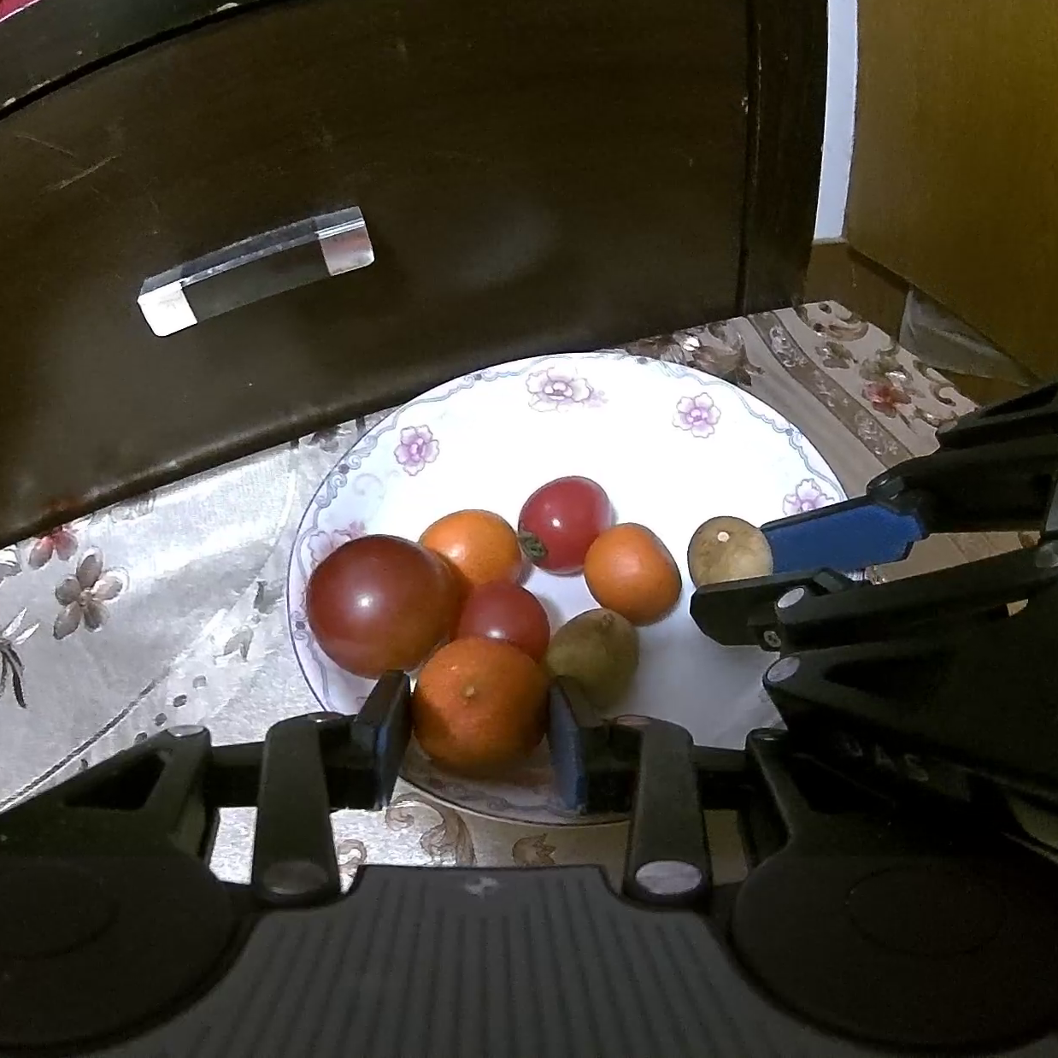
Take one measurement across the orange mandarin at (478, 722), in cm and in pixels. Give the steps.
True span ≈ 3.4 cm
Edge pixels: (473, 776), (487, 638)
Apparent span = sqrt((487 - 473)^2 + (776 - 638)^2) = 139 px
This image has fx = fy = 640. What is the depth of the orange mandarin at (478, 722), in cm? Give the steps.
Depth = focal length * true span / apparent span = 640 * 3.4 / 139 = 15.7 cm
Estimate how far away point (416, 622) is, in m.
0.168
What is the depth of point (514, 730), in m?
0.145
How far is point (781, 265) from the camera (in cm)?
28.4
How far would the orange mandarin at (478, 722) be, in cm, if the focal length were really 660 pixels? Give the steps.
Depth = focal length * true span / apparent span = 660 * 3.4 / 139 = 16.1 cm
